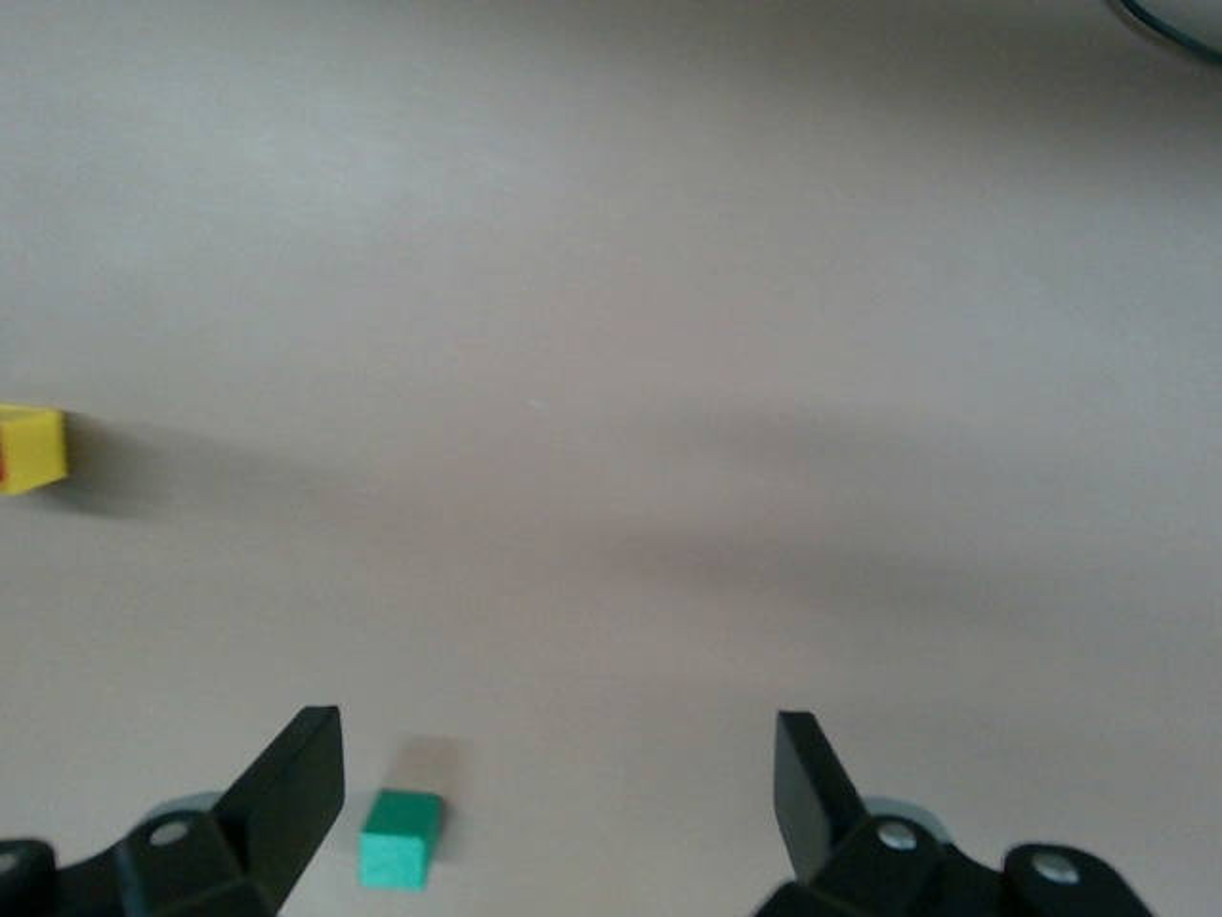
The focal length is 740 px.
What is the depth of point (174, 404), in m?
0.512
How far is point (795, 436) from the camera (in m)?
0.522
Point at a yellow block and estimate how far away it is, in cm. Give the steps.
Pixel: (31, 430)
Endpoints: (34, 407), (34, 488)
Apparent span = 488 − 407 = 81 px
Actual span ≈ 5.4 cm
Depth = focal length × actual span ÷ apparent span = 740 × 5.4 ÷ 81 = 49.3 cm
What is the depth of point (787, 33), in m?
0.459
